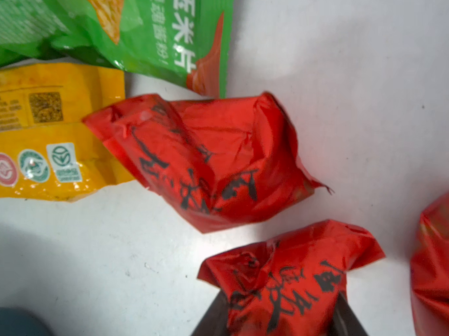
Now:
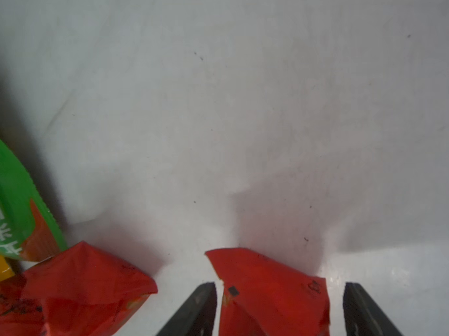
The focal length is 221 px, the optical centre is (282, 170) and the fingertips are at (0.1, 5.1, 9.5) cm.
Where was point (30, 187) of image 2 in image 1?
out of view
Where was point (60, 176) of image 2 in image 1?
[255, 8]
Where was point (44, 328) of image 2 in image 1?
[255, 166]
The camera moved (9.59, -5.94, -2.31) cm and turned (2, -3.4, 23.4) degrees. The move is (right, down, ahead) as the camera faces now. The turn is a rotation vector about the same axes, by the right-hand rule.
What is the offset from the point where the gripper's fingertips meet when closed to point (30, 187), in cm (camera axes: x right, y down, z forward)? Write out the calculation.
Same point in image 1: out of view, so can't triangulate
Depth ≈ 12.2 cm
Right of the camera = (x − centre x) × depth ÷ focal length = (30 − 282) × 12.2 ÷ 221 = -13.9 cm
Down from the camera = (y − centre y) × depth ÷ focal length = (187 − 170) × 12.2 ÷ 221 = 0.9 cm
From the fingertips = (right, down, depth) − fingertips = (-13.9, 0.9, 12.2) − (0.1, 5.1, 9.5) = (-14.0, -4.2, 2.7) cm
Is that point where the fingertips would close? no
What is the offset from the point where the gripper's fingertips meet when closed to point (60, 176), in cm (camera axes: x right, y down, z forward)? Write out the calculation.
Same point in image 1: (255, 8)
Lens distortion: small
Corrected for the turn = (255, 8) rotated by (-2, 3.4, -23.4) degrees = (210, 42)
Disparity in x = 210 − 60 = 150 px
Pixels from centre = 210 − 282 = -72 px
Depth = (focal length × move right − pixels from centre × move ahead) ÷ disparity = (221 × 9.59 − (-72) × (-2.31)) ÷ 150 = (2119.39 − 166.32) ÷ 150 = 1953.07 ÷ 150 = 13.0 cm
Right of the camera = (x − centre x) × depth ÷ focal length = (60 − 282) × 13.0 ÷ 221 = -13.1 cm
Down from the camera = (y − centre y) × depth ÷ focal length = (176 − 170) × 13.0 ÷ 221 = 0.4 cm
From the fingertips = (right, down, depth) − fingertips = (-13.1, 0.4, 13.0) − (0.1, 5.1, 9.5) = (-13.2, -4.7, 3.5) cm
Is that point where the fingertips would close? no
